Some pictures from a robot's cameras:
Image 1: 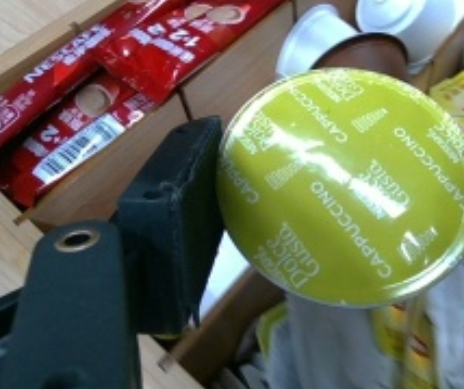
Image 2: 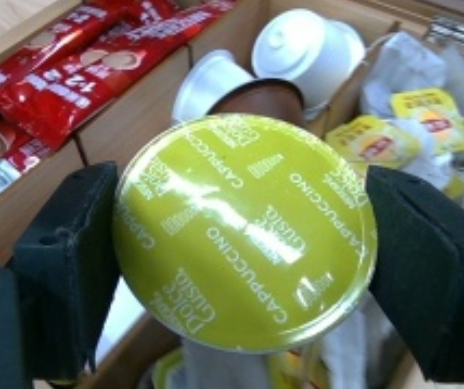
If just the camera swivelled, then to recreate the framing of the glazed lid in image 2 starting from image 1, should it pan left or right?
Right.
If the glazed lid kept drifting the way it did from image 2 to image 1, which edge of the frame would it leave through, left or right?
Right.
